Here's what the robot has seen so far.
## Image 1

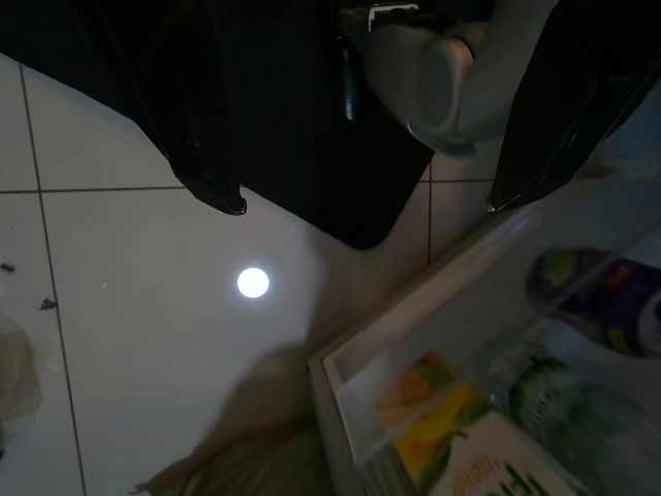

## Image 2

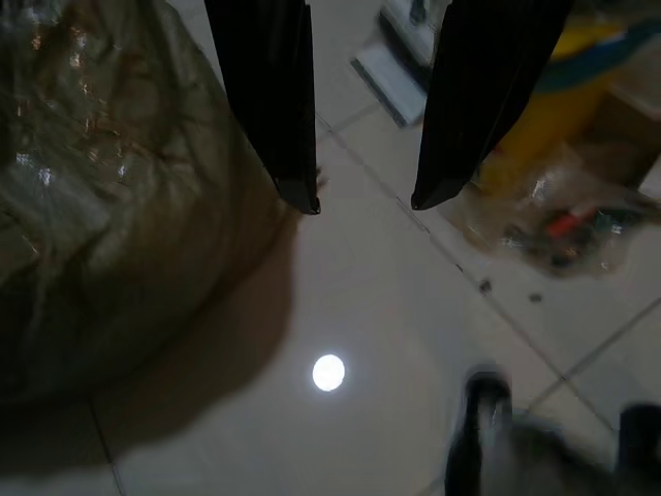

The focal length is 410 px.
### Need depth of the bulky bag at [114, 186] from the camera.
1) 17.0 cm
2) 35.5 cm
2) 35.5 cm

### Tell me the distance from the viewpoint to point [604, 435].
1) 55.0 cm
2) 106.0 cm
1) 55.0 cm

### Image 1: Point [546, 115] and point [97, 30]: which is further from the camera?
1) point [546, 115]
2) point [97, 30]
1) point [546, 115]

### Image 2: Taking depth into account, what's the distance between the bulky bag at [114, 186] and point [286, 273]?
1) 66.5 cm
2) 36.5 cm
2) 36.5 cm

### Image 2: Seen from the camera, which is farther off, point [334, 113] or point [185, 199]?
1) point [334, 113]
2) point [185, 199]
1) point [334, 113]

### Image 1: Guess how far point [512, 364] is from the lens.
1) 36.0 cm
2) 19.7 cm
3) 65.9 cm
1) 36.0 cm

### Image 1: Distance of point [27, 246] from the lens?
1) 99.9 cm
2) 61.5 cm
2) 61.5 cm

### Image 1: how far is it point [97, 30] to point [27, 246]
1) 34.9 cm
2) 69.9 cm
2) 69.9 cm

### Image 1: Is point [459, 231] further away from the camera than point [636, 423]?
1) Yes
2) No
1) Yes

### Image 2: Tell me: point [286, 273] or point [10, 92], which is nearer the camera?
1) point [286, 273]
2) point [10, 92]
2) point [10, 92]

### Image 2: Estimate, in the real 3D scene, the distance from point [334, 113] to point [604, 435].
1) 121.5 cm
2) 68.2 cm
2) 68.2 cm

